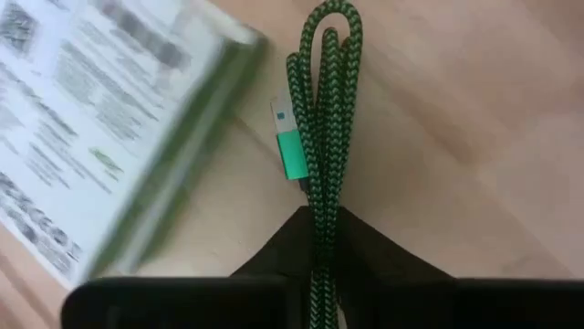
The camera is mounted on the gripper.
Input: Estimate the real-world distance between the spot at pixel (525,284) and the spot at pixel (152,126). [m] Tell me briefly.
Output: Roughly 0.095 m in a straight line.
Input: How far does the spot at pixel (473,60) lie from the point of view of this shot? [m] Answer in a sentence.
Output: The depth is 0.094 m.
Input: Which is nearer to the camera, would you say: the spot at pixel (55,264) or the spot at pixel (528,58)? Tell me briefly.
Output: Going with the spot at pixel (528,58).
Input: how far away is the spot at pixel (152,126) from the camera in this shot
[m] Tell me briefly.
Output: Approximately 0.091 m.
Input: Determine whether the spot at pixel (486,271) is positioned farther from the camera than the spot at pixel (525,284).
Output: yes
